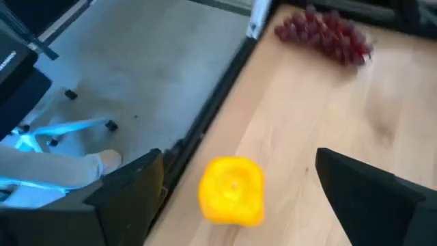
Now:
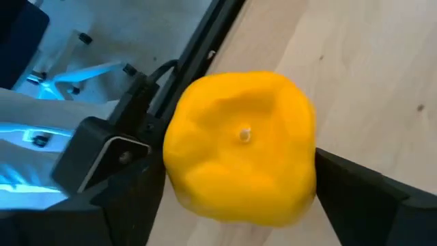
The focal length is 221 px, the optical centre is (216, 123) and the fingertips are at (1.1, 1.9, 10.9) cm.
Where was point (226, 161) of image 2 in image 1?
[226, 196]
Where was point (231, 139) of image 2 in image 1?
[228, 187]
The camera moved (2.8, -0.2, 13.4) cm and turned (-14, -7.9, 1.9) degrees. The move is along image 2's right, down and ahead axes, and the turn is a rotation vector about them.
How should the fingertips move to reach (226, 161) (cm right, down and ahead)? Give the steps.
Same point in image 1: (226, 196)
Lens distortion: too large to triangulate
Depth by eye ~ 8.7 cm
Right of the camera = (x - centre x) * depth / focal length = (226 - 216) * 8.7 / 221 = 0.4 cm
Down from the camera = (y - centre y) * depth / focal length = (161 - 123) * 8.7 / 221 = 1.5 cm
From the fingertips = (right, down, depth) - fingertips = (0.4, 1.5, 8.7) - (1.1, 1.9, 10.9) = (-0.7, -0.4, -2.2) cm
Between the fingers? maybe
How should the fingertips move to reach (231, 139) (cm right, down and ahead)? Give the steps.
Same point in image 1: (228, 187)
Lens distortion: too large to triangulate
Depth by eye ~ 8.9 cm
Right of the camera = (x - centre x) * depth / focal length = (231 - 216) * 8.9 / 221 = 0.6 cm
Down from the camera = (y - centre y) * depth / focal length = (139 - 123) * 8.9 / 221 = 0.6 cm
From the fingertips = (right, down, depth) - fingertips = (0.6, 0.6, 8.9) - (1.1, 1.9, 10.9) = (-0.5, -1.3, -2.0) cm
Between the fingers? no
